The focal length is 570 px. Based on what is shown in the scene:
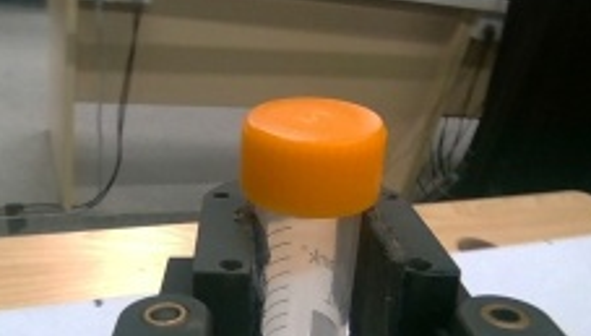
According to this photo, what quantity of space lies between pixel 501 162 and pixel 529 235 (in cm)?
101.5

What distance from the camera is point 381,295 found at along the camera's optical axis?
8.5 centimetres

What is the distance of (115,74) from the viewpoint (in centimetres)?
145.5

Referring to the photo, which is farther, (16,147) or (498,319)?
(16,147)

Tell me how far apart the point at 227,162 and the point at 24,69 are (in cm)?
117.0

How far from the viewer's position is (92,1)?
4.429 feet

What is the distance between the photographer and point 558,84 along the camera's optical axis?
1437mm

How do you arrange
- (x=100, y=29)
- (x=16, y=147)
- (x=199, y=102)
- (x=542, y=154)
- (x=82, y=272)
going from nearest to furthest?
1. (x=82, y=272)
2. (x=100, y=29)
3. (x=542, y=154)
4. (x=199, y=102)
5. (x=16, y=147)

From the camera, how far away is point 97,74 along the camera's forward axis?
144.0 centimetres

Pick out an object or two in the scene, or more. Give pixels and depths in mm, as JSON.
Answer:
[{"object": "orange-capped tube", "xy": [308, 251], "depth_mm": 89}]

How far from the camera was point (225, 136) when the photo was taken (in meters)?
2.233

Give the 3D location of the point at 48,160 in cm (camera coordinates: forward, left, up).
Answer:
(180.0, 81.5, 2.7)

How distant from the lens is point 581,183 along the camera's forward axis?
56.97 inches

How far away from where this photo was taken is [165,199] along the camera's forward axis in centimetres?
172.7

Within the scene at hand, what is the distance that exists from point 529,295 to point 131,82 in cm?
125.2

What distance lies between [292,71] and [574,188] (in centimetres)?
80.1

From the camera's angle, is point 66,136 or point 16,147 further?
point 16,147

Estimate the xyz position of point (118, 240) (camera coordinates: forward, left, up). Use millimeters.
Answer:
(419, 136, -56)
